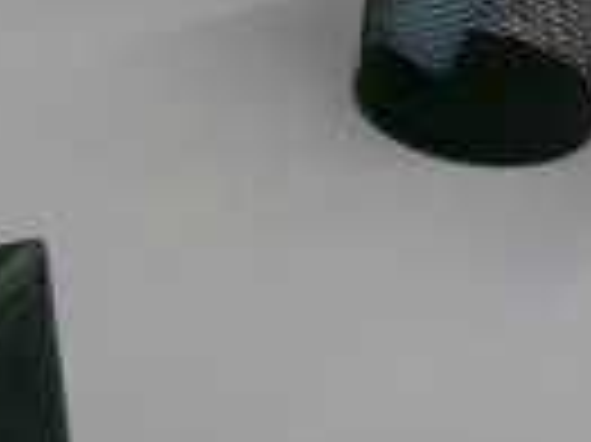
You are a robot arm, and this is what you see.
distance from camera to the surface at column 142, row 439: 21.0 cm
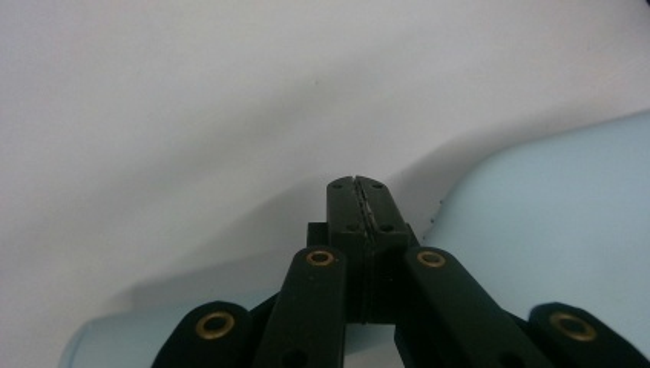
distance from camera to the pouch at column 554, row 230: 11.0 cm
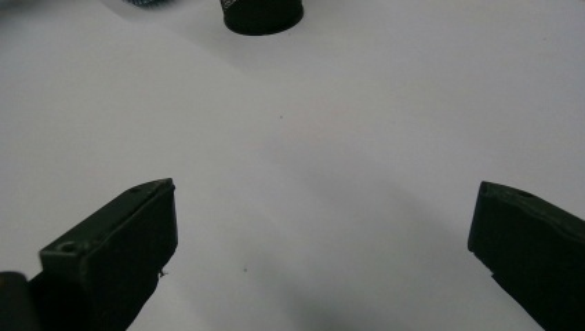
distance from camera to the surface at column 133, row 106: 24.0 cm
